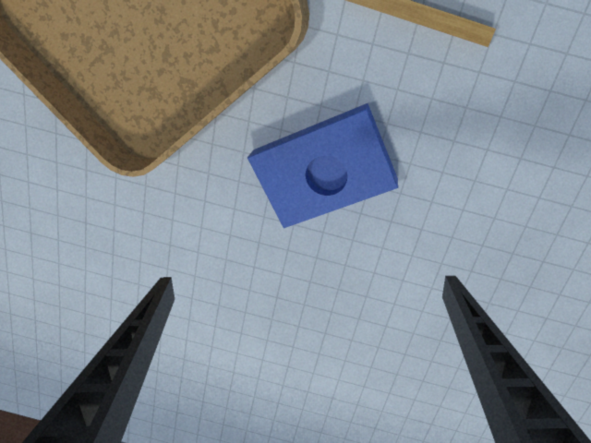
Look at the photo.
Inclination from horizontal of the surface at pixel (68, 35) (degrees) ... 0
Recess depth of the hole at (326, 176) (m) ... 0.008
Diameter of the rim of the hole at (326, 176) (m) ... 0.025
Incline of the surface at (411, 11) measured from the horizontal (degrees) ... 0
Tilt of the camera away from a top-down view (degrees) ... 28
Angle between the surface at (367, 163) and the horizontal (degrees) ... 0
